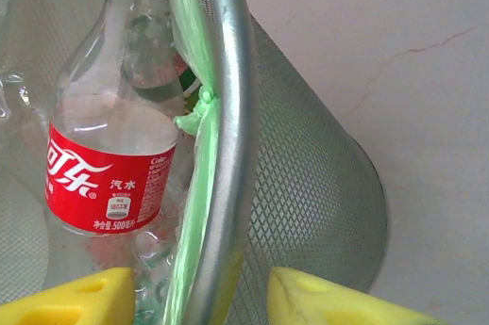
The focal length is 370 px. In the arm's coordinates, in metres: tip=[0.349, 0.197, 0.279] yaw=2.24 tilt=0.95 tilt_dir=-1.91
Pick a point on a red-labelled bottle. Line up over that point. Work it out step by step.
Red-labelled bottle: pixel (109, 173)
Where the gripper would land: (201, 285)
Offset right in the image ≈ -0.067 m
Offset up in the image ≈ 0.043 m
Image right, in the arm's axes = (cos(yaw), sin(yaw)) = (cos(2.24), sin(2.24)) = (-0.620, 0.784)
Image up, in the arm's axes = (-sin(yaw), cos(yaw)) = (-0.784, -0.620)
Move = offset right × image right + offset up × image up = -0.067 × (-0.620, 0.784) + 0.043 × (-0.784, -0.620) = (0.008, -0.079) m
Target = tip + move = (0.349, 0.197) + (0.008, -0.079) = (0.357, 0.118) m
Length of the move = √(0.008² + (-0.079)²) = 0.079 m
Lined up to begin with (within 0.02 m)? 0.079 ≥ 0.02, so no
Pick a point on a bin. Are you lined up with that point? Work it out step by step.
Bin: pixel (234, 87)
Where the gripper would land: (201, 285)
Offset right in the image ≈ 0.020 m
Offset up in the image ≈ 0.043 m
Image right, in the arm's axes = (cos(yaw), sin(yaw)) = (cos(2.24), sin(2.24)) = (-0.620, 0.784)
Image up, in the arm's axes = (-sin(yaw), cos(yaw)) = (-0.784, -0.620)
Move = offset right × image right + offset up × image up = 0.020 × (-0.620, 0.784) + 0.043 × (-0.784, -0.620) = (-0.046, -0.011) m
Target = tip + move = (0.349, 0.197) + (-0.046, -0.011) = (0.303, 0.186) m
Length of the move = √((-0.046)² + (-0.011)²) = 0.047 m
Lined up (within 0.02 m)? 0.047 ≥ 0.02, so no
